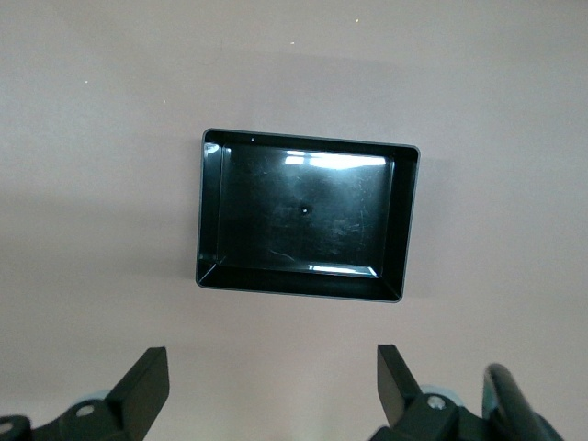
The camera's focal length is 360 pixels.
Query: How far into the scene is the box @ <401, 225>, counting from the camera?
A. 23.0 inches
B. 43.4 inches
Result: A
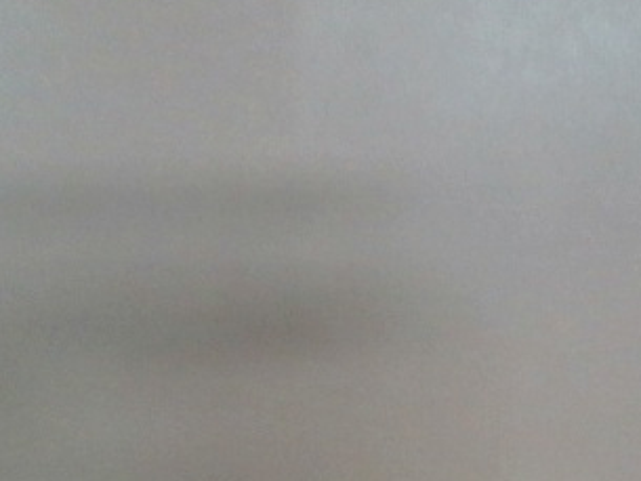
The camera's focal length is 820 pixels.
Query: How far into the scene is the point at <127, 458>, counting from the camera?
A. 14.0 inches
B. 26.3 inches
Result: B
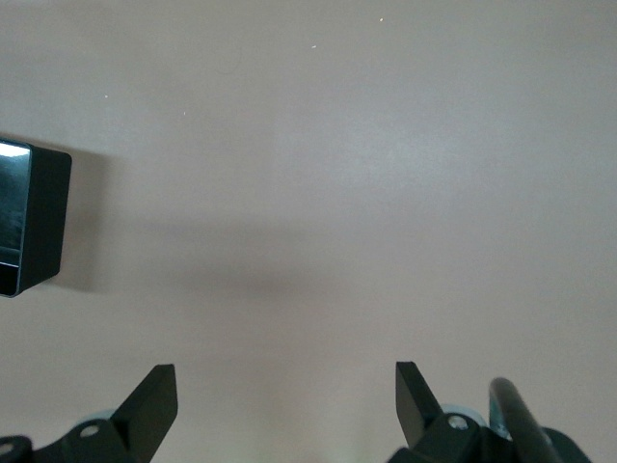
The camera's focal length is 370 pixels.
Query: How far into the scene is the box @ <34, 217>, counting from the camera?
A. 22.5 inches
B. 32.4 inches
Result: A
